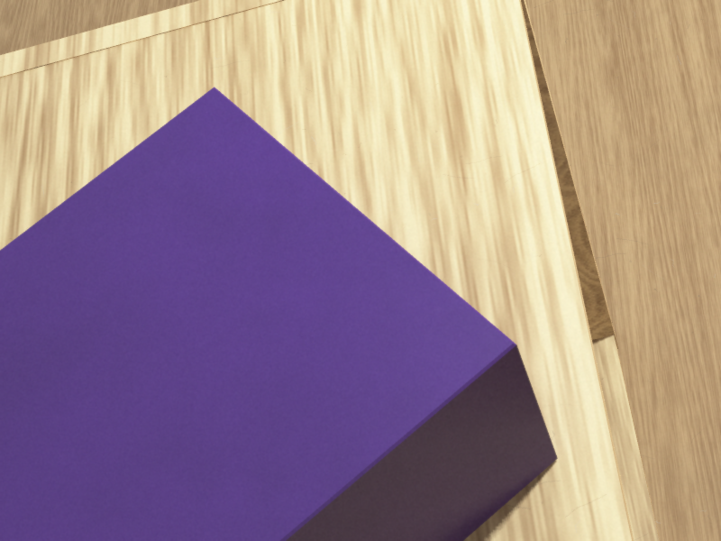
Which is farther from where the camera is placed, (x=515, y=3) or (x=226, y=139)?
(x=515, y=3)

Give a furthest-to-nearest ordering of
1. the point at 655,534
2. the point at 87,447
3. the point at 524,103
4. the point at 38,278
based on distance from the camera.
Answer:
the point at 655,534 > the point at 524,103 > the point at 38,278 > the point at 87,447

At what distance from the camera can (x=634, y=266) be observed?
974 millimetres

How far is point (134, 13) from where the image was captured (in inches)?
49.44

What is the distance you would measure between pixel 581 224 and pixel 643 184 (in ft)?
0.580

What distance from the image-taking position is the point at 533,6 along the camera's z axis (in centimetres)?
113.5

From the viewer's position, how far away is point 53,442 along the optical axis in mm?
501

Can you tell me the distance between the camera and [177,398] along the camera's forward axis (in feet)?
1.632

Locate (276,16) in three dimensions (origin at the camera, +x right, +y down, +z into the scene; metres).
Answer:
(-0.038, -0.114, 0.702)

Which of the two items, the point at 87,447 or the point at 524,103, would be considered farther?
the point at 524,103

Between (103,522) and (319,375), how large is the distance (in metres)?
0.080

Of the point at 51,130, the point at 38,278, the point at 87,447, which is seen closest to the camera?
the point at 87,447

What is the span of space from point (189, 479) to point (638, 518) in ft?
1.427

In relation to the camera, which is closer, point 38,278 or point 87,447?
point 87,447

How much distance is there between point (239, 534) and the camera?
461mm

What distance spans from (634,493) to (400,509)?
0.407 metres

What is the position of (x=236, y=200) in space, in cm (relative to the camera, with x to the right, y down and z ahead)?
(-4.3, -2.4, 54.2)

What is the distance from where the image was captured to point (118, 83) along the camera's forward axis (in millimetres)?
705

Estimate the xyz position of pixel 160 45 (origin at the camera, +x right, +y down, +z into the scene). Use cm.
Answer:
(-9.1, -10.2, 71.2)

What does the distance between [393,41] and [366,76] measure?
0.069ft

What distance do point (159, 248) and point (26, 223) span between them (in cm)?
15.0

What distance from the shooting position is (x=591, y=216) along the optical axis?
3.300 feet

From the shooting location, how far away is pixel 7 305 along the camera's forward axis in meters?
0.542
